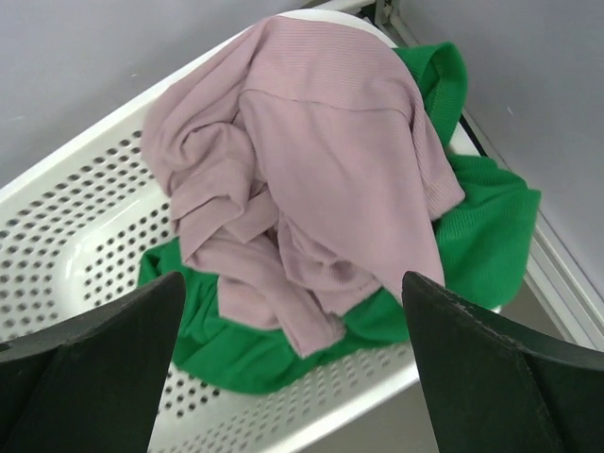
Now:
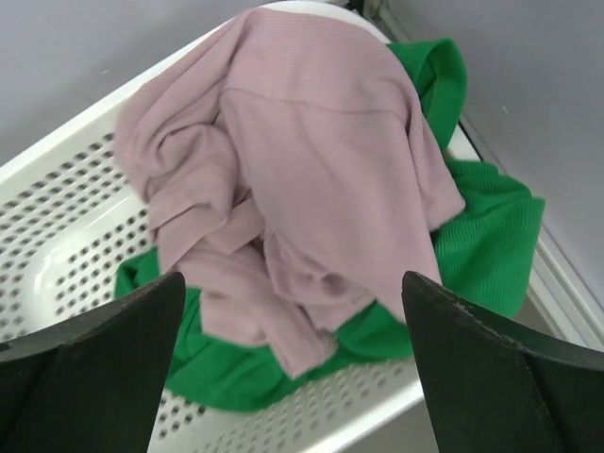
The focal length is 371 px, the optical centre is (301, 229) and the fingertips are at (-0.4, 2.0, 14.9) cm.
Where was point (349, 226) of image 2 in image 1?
[357, 216]
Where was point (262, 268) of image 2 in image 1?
[276, 256]
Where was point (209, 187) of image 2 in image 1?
[228, 180]
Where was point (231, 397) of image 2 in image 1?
[244, 380]
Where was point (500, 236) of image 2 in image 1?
[498, 225]
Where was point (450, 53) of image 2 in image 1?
[452, 56]
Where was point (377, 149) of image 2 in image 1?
[383, 144]
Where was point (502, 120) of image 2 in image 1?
[507, 121]
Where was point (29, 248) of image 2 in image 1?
[61, 237]
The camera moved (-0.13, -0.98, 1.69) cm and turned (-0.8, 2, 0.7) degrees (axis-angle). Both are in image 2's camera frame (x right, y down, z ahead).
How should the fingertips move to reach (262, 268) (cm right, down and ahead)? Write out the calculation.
Same point in image 1: (276, 256)
Lens distortion: small
Without the rotation = (276, 256) rotated by (0.8, -2, -0.7) degrees = (263, 251)
Parallax in y = 251 - 268 = -17 px
Pixels from centre = 251 - 229 = 22 px
Depth = (focal length * move down - pixels from centre * move ahead) / parallax = (371 * (-0.98) - 22 * 1.69) / (-17) = (-363.58 - 37.18) / (-17) = -400.76 / (-17) = 23.6 cm
Right of the camera = (x - centre x) * depth / focal length = (262 - 301) * 23.6 / 371 = -2.5 cm
Down from the camera = (y - centre y) * depth / focal length = (268 - 229) * 23.6 / 371 = 2.5 cm
Offset = (right, down, depth) - fingertips = (-2.5, 2.5, 23.6) - (-0.4, 2.0, 14.9) = (-2.1, 0.5, 8.7) cm
Between the fingers? no
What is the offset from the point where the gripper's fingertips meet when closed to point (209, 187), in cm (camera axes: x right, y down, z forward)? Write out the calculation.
Same point in image 1: (228, 180)
Lens distortion: small
Without the rotation = (228, 180) rotated by (0.8, -2, -0.7) degrees = (214, 175)
Parallax in y = 175 - 187 = -12 px
Pixels from centre = 175 - 229 = -54 px
Depth = (focal length * move down - pixels from centre * move ahead) / parallax = (371 * (-0.98) - (-54) * 1.69) / (-12) = (-363.58 - (-91.26)) / (-12) = -272.32 / (-12) = 22.7 cm
Right of the camera = (x - centre x) * depth / focal length = (209 - 301) * 22.7 / 371 = -5.6 cm
Down from the camera = (y - centre y) * depth / focal length = (187 - 229) * 22.7 / 371 = -2.6 cm
Offset = (right, down, depth) - fingertips = (-5.6, -2.6, 22.7) - (-0.4, 2.0, 14.9) = (-5.2, -4.6, 7.8) cm
Between the fingers? no
